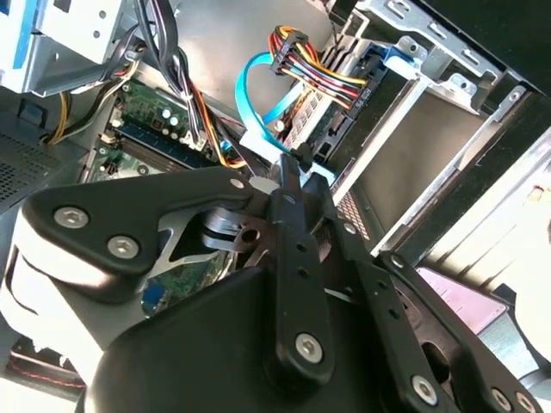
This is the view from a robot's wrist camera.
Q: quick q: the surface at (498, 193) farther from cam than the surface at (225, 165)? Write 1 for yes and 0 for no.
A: 1
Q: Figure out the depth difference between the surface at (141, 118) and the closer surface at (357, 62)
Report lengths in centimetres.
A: 14.5 cm.
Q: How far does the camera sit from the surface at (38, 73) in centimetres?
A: 18.8 cm.
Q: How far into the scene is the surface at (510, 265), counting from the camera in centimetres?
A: 43.8 cm.
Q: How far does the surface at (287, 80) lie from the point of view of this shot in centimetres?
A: 33.5 cm.
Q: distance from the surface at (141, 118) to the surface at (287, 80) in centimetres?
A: 14.8 cm.
